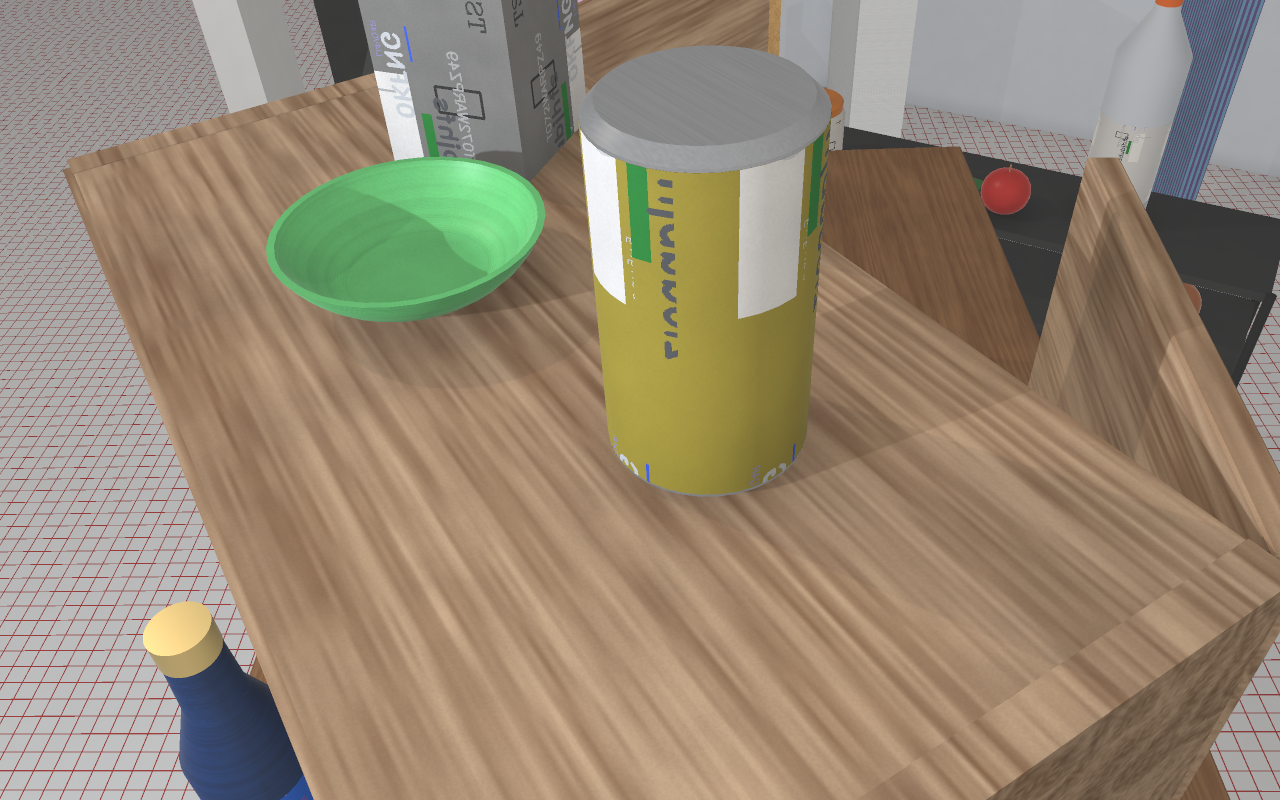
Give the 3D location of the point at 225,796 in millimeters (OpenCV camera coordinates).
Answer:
(-204, 195, 515)

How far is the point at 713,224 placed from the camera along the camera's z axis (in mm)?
259

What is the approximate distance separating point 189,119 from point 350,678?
11.447ft

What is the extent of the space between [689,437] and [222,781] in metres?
0.345

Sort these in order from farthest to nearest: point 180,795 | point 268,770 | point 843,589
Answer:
point 180,795, point 268,770, point 843,589

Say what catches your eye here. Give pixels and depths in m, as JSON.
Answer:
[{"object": "bowl", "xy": [407, 238], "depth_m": 0.445}]

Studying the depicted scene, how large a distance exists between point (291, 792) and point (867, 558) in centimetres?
37.0

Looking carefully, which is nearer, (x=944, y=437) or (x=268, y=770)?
(x=944, y=437)

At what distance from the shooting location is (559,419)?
0.361 meters

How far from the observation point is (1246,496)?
1.050 ft

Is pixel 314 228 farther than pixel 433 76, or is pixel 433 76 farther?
pixel 433 76

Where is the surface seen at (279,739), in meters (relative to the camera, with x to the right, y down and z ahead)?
(-0.180, 0.169, 0.522)

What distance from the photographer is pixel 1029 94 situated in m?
2.973

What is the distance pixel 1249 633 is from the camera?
301 millimetres

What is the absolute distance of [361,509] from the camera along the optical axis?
1.094 ft

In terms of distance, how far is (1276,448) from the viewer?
2.032 m

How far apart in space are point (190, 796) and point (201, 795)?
124.5 centimetres

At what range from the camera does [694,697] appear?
0.908 ft
